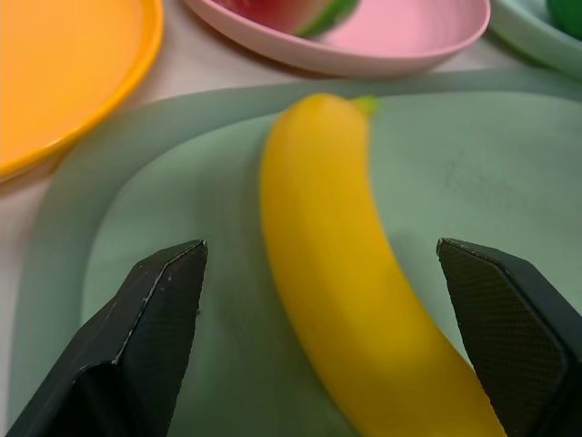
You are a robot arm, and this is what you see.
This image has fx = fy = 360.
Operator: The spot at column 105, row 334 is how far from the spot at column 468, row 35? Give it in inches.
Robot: The distance of the spot at column 468, row 35 from the spot at column 105, row 334 is about 8.9 inches.
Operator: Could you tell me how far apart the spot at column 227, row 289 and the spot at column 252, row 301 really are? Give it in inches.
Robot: Straight-line distance, the spot at column 227, row 289 to the spot at column 252, row 301: 0.3 inches.
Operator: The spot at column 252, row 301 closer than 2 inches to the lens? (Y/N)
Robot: N
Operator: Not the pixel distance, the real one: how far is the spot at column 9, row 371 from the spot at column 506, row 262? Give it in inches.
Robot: The distance of the spot at column 9, row 371 from the spot at column 506, row 262 is about 4.7 inches.
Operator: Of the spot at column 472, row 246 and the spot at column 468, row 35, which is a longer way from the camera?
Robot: When the spot at column 472, row 246 and the spot at column 468, row 35 are compared by camera distance, the farther is the spot at column 468, row 35.
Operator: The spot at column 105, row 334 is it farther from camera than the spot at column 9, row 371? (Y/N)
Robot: N
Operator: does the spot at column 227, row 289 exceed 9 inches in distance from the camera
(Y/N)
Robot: N
